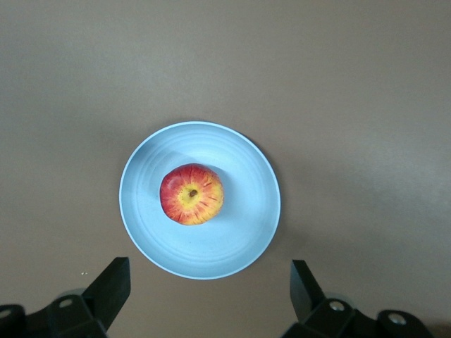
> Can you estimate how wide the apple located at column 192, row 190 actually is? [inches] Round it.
3 in
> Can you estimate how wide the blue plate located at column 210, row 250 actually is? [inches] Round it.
8 in
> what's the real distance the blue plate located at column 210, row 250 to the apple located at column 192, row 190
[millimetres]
107 mm
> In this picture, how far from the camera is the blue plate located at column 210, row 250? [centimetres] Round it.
36 cm
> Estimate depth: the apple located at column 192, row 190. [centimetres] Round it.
29 cm
